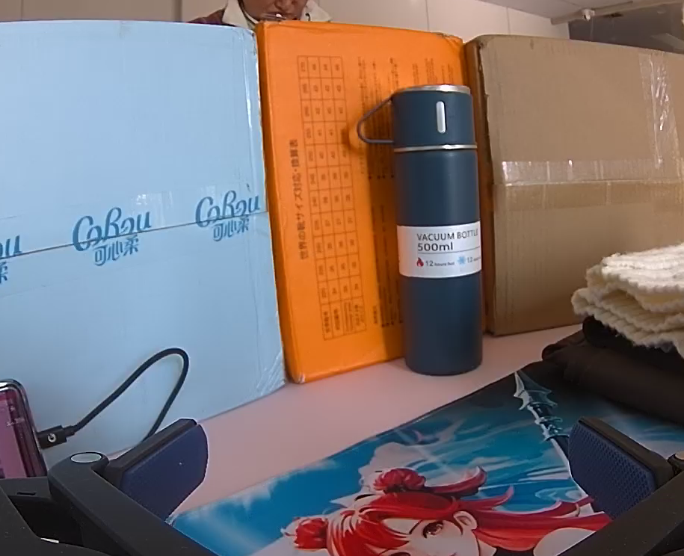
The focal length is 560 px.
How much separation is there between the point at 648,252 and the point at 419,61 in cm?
25.5

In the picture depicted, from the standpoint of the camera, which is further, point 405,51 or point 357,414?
point 405,51

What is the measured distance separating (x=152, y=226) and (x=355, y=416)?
0.184 meters

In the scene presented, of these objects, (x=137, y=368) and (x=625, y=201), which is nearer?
(x=137, y=368)

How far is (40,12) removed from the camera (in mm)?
3183

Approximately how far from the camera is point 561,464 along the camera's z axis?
10.72 inches

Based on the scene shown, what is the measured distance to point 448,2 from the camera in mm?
4730

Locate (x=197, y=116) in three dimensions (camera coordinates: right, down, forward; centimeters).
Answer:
(-10.0, -11.0, 36.4)

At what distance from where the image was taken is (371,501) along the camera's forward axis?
26.4cm

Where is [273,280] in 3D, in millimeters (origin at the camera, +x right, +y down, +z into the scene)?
(-51, 2, 421)

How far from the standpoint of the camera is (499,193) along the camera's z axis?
1.571 ft

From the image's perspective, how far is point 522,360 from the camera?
44.3 centimetres

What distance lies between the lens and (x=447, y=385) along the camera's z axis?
412 millimetres

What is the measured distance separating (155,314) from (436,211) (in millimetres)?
215

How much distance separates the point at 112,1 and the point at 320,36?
3.904 metres

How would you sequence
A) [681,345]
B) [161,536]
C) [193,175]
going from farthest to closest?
[193,175] → [681,345] → [161,536]

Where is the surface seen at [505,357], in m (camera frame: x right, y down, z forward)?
(0.138, 0.068, 0.457)

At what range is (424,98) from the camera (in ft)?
1.293

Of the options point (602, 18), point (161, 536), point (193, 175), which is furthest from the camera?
point (602, 18)

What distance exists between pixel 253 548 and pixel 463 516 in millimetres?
99

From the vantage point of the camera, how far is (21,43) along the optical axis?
0.897 feet

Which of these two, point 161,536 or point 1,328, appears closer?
point 161,536

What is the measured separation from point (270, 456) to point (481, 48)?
0.382m
